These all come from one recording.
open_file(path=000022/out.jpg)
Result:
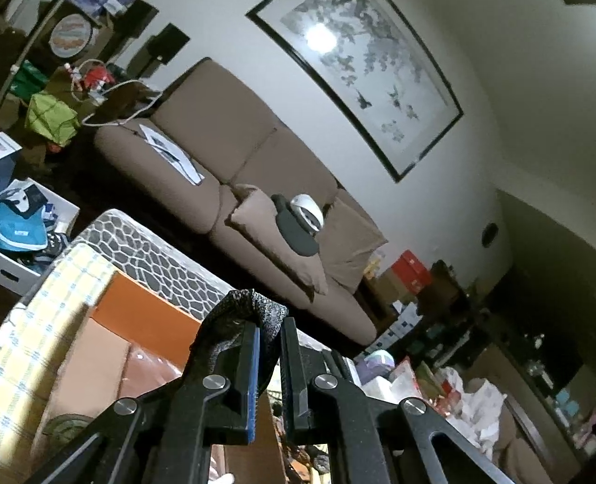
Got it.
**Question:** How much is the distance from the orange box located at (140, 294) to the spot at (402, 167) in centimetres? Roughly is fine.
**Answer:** ~227 cm

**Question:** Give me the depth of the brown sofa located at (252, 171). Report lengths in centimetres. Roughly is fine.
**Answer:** ~161 cm

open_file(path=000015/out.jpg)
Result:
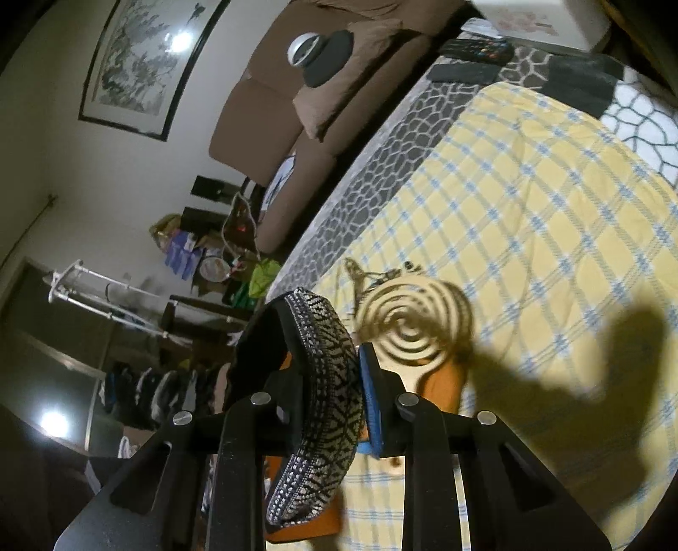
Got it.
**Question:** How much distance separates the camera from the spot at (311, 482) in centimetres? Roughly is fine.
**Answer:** ~9 cm

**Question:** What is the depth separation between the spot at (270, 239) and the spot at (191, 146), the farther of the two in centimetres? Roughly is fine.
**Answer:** ~29 cm

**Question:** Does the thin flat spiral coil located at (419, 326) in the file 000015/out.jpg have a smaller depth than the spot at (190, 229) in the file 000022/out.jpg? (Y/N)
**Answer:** Y

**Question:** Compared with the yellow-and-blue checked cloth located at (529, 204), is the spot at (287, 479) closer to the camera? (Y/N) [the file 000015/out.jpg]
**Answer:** Y

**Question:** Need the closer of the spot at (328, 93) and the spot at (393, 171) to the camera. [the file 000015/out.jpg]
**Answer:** The spot at (393, 171)

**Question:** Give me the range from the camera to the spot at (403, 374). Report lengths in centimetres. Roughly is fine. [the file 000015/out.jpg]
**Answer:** ~21 cm

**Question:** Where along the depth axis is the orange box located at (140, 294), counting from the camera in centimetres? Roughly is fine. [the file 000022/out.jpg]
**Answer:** ~30 cm

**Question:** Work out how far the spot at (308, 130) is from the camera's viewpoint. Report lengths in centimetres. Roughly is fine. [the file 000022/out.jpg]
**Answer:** ~185 cm

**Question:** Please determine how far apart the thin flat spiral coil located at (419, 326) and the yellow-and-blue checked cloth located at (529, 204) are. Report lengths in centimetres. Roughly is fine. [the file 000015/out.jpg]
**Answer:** ~15 cm

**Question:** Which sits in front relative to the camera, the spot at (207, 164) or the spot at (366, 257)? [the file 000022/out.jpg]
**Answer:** The spot at (207, 164)

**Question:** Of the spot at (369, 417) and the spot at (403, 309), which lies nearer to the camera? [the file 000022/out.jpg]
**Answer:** The spot at (369, 417)

